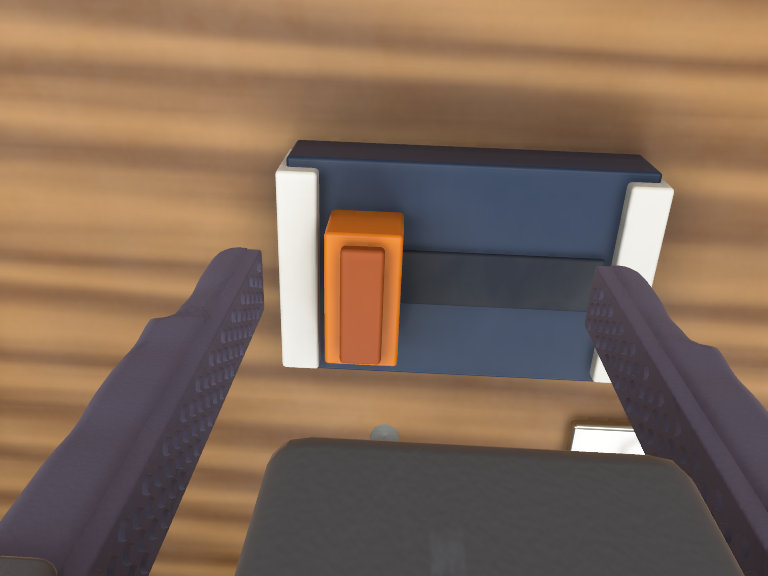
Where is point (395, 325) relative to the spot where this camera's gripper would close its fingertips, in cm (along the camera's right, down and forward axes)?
(-0.5, 1.8, 15.5)

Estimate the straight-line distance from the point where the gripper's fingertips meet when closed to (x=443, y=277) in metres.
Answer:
0.177

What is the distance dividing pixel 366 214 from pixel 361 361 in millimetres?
71

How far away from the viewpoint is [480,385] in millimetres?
418

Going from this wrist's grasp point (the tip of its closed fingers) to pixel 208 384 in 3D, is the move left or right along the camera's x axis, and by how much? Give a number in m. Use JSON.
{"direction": "left", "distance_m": 0.042}

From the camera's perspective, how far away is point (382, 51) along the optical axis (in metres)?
0.333

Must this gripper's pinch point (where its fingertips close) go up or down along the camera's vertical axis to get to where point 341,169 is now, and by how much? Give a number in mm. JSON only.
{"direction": "up", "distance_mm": 57}

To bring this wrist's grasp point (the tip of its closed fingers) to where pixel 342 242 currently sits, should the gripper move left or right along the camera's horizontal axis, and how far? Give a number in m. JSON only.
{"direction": "left", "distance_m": 0.029}

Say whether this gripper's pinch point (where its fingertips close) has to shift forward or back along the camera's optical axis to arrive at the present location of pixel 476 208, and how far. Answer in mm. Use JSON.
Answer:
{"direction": "forward", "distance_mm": 162}

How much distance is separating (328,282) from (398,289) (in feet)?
0.108

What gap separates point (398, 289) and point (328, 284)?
3.3 centimetres

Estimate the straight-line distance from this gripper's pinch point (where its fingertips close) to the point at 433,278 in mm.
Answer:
177

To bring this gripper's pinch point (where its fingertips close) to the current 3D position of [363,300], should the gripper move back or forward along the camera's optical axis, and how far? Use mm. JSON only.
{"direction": "forward", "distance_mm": 141}

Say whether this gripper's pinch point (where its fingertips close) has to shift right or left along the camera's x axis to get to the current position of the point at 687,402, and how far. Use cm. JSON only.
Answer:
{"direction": "right", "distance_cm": 4.0}

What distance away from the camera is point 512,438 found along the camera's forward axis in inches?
17.11

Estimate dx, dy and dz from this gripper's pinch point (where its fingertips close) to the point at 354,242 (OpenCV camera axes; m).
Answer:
(-0.024, -0.020, 0.136)

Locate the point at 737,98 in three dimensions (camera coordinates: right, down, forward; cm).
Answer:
(17.7, -9.5, 33.6)

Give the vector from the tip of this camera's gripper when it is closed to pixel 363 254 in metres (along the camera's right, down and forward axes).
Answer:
(-0.019, -0.015, 0.131)

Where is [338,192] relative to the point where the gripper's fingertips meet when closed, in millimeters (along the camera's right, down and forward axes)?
(-33, -47, 161)

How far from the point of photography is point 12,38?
0.336 metres
